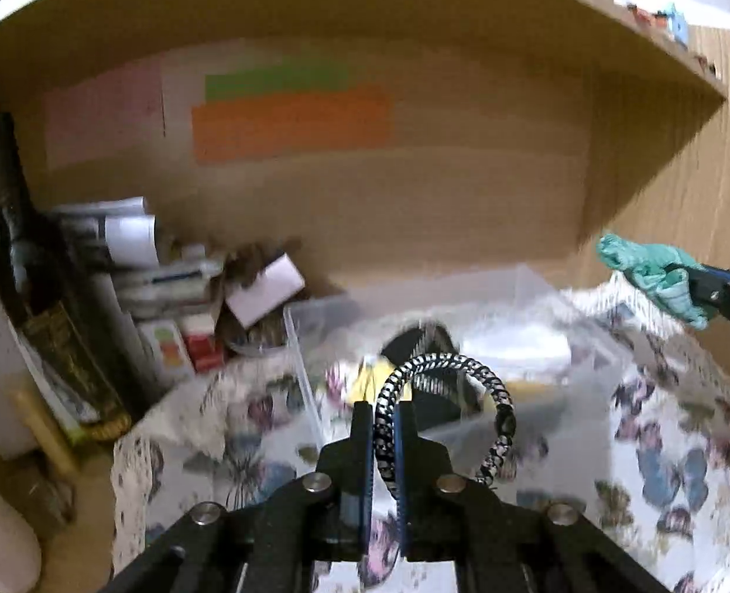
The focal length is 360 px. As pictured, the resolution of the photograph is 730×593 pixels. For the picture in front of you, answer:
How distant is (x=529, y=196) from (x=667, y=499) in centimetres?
40.0

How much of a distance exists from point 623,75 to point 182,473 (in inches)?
24.06

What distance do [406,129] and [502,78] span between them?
5.63 inches

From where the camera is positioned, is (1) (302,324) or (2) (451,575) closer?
(2) (451,575)

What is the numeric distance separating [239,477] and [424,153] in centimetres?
36.6

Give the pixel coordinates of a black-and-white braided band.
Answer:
(446, 407)

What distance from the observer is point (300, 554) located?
53 mm

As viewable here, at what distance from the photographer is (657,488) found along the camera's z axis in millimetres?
188

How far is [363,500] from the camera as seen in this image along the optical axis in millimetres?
74

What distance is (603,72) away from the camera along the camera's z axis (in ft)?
1.036

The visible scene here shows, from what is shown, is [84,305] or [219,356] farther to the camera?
[219,356]

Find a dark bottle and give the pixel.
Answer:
(34, 272)

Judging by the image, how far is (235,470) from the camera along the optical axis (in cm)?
23.7

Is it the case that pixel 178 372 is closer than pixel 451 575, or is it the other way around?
pixel 451 575

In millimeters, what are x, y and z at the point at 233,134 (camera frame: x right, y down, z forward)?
(-131, -162, 315)

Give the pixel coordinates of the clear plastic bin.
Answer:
(321, 319)

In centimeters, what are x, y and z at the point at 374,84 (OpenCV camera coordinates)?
(0.7, -22.1, 32.8)

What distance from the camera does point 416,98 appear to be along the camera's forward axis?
0.345 metres

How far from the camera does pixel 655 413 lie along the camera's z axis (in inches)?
10.16

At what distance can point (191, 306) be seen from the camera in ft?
0.885
